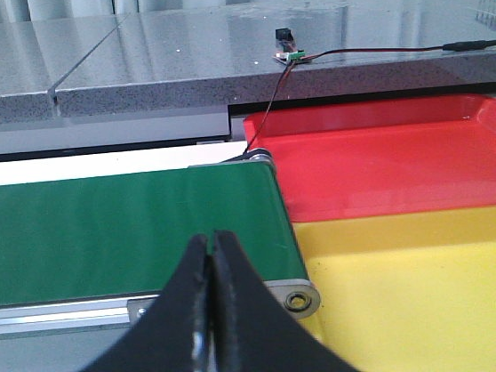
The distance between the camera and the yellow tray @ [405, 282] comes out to 34.1cm.
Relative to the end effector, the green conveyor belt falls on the left.
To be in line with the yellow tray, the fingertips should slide 14.8cm right.
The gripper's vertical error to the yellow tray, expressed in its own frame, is 14.6cm down.
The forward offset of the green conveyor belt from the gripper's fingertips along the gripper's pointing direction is 17.7cm.
